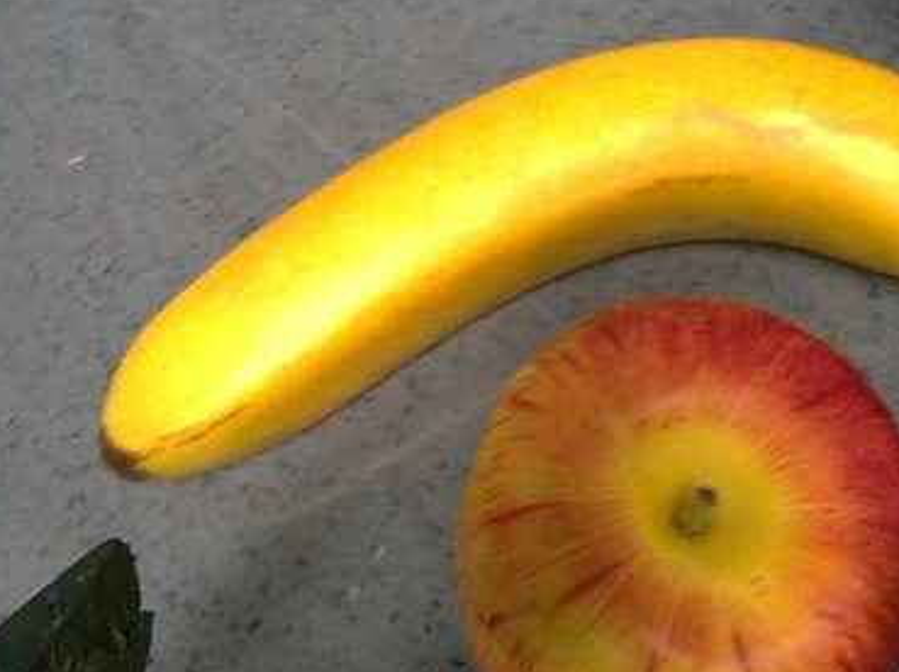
[request] Along the tool's pointing axis, how far past the tip is the banana at (585, 222) in cm? Digits only.
[reply] 9.9
[request] gripper has to go left to reach the apple at (693, 539)? Answer yes or no.
[reply] No.
[request] On which side, left or right, of the fingers is the banana at (585, 222)?
[reply] right
[request] From the tips of the fingers, how far forward along the approach axis is the apple at (693, 539) in cm? Digits only.
[reply] 1.8
